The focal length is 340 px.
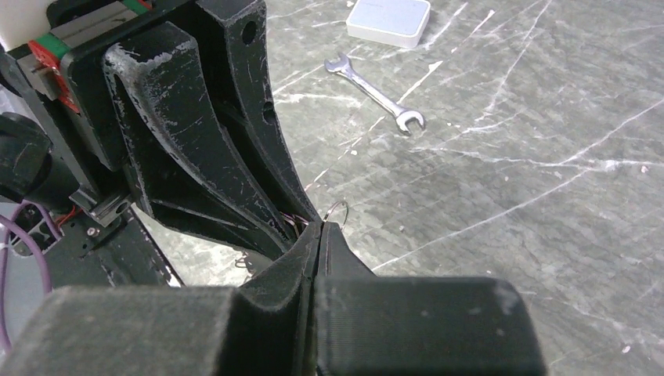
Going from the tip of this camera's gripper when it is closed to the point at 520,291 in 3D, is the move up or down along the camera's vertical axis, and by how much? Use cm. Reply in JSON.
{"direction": "down", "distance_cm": 8.7}

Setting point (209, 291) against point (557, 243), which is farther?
point (557, 243)

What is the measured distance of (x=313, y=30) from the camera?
51.5 cm

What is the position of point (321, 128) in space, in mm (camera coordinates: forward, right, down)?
(447, -22, -77)

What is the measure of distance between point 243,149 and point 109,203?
64 millimetres

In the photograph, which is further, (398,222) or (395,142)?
(395,142)

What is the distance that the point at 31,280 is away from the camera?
42.9cm

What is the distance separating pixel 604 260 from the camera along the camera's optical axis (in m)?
0.34

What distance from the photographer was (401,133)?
16.74 inches

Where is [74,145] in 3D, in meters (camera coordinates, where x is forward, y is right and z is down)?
(0.111, -0.087, -0.014)

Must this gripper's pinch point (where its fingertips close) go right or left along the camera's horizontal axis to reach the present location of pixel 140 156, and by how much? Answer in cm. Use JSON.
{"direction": "left", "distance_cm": 6.1}

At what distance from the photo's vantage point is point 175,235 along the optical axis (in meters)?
0.42

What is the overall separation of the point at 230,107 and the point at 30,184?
1.295 feet

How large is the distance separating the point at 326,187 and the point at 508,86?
26.3 cm

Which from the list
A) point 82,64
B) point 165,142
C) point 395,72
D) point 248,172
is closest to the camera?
point 82,64

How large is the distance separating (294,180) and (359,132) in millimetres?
297

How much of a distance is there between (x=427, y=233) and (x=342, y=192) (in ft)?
0.35

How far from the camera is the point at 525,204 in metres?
0.37

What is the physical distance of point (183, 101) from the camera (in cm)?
9.7

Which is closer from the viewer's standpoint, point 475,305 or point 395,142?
point 475,305

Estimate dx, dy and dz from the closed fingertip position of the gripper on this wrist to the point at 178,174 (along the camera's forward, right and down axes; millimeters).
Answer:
(-13, -58, -24)

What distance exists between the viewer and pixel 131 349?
3.0 centimetres

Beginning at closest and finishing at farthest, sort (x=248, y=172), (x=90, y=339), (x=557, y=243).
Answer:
(x=90, y=339)
(x=248, y=172)
(x=557, y=243)

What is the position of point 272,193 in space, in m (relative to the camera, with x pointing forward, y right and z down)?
(0.148, -0.028, 0.003)

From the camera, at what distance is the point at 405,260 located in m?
0.37

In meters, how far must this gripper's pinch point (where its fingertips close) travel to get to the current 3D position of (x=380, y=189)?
0.26

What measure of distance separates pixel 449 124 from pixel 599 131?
0.17 m
